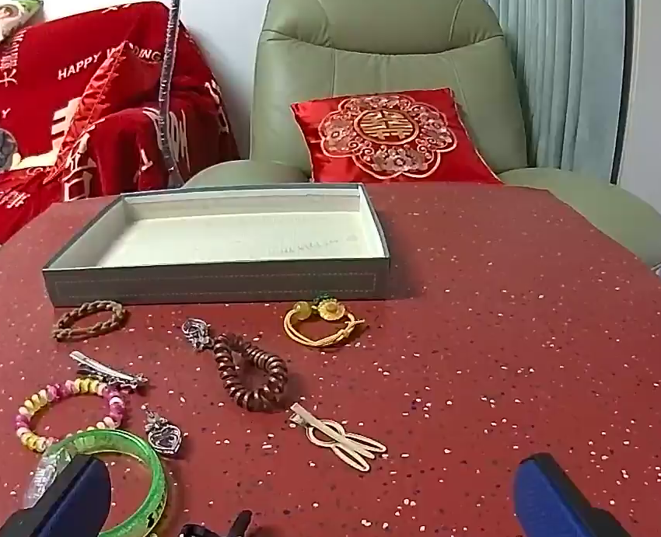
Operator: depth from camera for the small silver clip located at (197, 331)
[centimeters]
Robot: 32.8
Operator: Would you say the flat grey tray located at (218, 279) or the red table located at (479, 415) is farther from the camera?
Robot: flat grey tray
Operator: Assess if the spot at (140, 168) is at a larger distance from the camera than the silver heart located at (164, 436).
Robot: Yes
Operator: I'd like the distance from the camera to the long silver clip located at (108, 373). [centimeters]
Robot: 28.2
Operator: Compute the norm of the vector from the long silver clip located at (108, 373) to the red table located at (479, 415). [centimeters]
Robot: 23.4
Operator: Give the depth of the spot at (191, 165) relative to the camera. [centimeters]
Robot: 131.0
